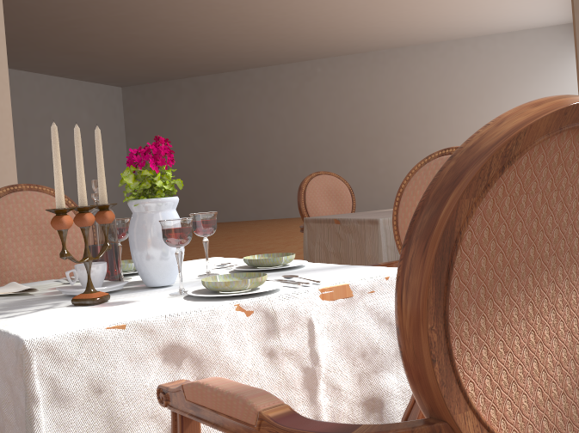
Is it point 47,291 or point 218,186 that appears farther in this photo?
point 218,186

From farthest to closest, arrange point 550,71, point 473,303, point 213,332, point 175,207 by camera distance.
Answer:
point 550,71
point 175,207
point 213,332
point 473,303

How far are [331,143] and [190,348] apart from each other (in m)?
18.4

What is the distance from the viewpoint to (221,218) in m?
20.6

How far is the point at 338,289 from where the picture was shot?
1373mm

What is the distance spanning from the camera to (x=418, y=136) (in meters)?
18.6

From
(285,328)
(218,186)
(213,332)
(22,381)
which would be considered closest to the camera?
(22,381)

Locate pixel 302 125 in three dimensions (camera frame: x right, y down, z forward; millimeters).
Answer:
(329, -2363, 19621)

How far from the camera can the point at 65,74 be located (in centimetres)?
1838

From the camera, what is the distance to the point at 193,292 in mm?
1337

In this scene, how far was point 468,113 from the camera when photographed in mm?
18212

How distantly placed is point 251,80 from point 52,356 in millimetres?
19341

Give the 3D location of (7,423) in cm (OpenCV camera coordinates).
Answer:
(-42, 31, 113)

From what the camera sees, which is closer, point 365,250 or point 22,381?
point 22,381

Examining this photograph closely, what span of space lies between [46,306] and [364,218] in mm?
2328

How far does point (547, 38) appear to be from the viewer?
17.5m

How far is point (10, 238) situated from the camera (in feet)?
7.33

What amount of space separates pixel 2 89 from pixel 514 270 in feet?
18.0

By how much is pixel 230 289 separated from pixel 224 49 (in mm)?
16135

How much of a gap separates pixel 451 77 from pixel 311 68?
3.52 metres

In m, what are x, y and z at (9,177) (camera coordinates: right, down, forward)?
(-2.10, -0.29, 5.65)

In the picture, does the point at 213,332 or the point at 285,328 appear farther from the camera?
the point at 285,328

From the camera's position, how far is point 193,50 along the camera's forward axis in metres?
16.7
